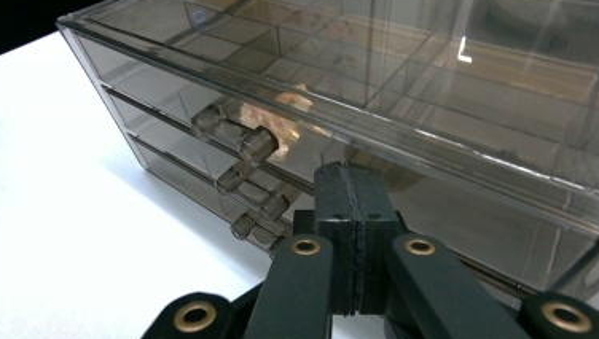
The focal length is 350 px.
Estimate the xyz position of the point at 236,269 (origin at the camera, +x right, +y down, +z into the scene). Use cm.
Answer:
(-3.3, 5.3, 18.5)

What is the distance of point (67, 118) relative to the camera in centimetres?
29.8

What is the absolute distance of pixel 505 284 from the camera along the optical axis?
0.084 metres

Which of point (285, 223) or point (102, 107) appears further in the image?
point (102, 107)

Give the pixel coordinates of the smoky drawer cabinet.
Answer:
(422, 121)

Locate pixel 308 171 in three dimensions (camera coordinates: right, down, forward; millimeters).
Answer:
(3, 1, 109)

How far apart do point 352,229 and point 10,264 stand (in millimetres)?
220

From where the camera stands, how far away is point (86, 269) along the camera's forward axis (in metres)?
0.194

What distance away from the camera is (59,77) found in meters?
0.348

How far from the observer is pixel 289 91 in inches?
3.68

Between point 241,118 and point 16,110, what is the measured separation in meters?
0.308

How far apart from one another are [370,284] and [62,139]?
290 mm

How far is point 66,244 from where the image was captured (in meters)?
0.208

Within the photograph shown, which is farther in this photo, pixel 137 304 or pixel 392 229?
pixel 137 304

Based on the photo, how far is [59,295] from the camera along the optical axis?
18.6cm

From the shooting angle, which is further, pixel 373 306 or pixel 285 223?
pixel 285 223

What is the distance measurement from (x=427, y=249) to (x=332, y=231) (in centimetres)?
2.0

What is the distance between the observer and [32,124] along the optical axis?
11.69 inches
